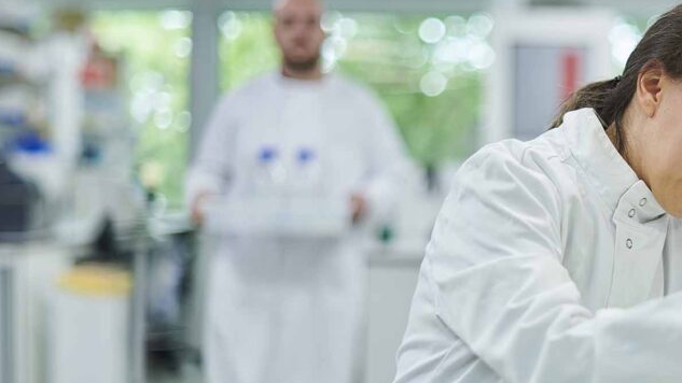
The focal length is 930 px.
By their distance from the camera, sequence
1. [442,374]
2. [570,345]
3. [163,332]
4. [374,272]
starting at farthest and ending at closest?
1. [163,332]
2. [374,272]
3. [442,374]
4. [570,345]

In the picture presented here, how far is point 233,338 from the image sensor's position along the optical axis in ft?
9.30

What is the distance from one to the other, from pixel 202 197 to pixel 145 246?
2133 millimetres

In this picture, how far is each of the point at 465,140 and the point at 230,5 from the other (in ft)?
6.43

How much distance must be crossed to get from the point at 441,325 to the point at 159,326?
15.8 feet

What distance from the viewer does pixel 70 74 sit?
20.1 ft

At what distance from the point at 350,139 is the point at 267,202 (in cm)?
38

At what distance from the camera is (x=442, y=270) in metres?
1.03

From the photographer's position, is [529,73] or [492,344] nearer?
[492,344]

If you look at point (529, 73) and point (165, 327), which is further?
point (165, 327)

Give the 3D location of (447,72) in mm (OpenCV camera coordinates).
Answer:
(759, -844, 6581)

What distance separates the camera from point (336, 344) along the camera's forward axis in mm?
2868

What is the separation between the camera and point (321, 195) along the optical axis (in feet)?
9.54

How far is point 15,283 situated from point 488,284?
3378mm

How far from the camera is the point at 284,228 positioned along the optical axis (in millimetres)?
2767

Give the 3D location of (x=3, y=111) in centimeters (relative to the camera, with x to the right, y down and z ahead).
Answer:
(-202, -48, 581)

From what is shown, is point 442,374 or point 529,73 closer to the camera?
point 442,374

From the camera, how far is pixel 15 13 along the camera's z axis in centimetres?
585

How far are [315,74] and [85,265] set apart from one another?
5.90 ft

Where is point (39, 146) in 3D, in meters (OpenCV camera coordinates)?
(-1.80, -0.26, 5.75)

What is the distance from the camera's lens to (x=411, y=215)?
15.6 feet

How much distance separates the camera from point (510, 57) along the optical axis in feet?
15.6

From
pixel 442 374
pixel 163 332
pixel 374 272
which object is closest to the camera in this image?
pixel 442 374
